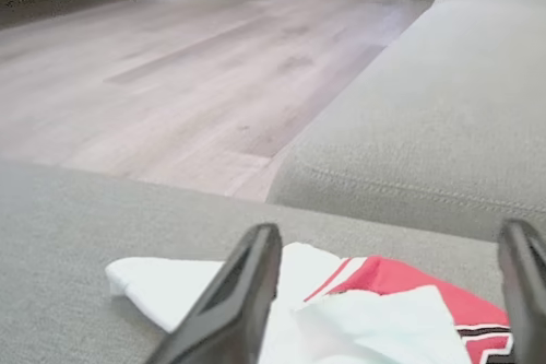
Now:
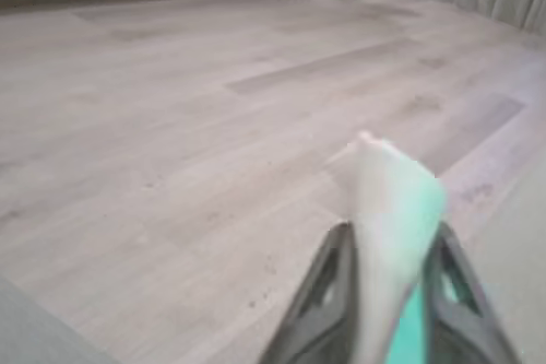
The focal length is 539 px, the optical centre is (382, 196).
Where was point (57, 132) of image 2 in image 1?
out of view
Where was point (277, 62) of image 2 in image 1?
[150, 55]
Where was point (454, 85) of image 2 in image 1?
[321, 43]
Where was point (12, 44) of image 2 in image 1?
out of view
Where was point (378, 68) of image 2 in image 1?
[247, 42]
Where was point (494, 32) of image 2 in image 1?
out of view
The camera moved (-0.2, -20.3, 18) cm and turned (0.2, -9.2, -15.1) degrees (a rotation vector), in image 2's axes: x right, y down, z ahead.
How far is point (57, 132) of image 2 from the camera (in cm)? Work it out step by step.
Same point in image 1: out of view, so can't triangulate
Depth by eye ≈ 122.7 cm
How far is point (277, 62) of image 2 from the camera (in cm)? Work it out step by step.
Same point in image 1: (150, 55)
Lens distortion: small
With the camera's turn undone = (150, 55) rotated by (-0.2, 9.2, 15.1) degrees = (287, 22)
Shift in y = 22 − 62 = -40 px
Pixels from centre = 22 − 196 = -174 px
Depth = (focal length × move down − pixels from centre × move ahead) / shift = (539 × (-20.3) − (-174) × 18) / (-40) = (-10941.7 − (-3132)) / (-40) = -7809.7 / (-40) = 195.2 cm
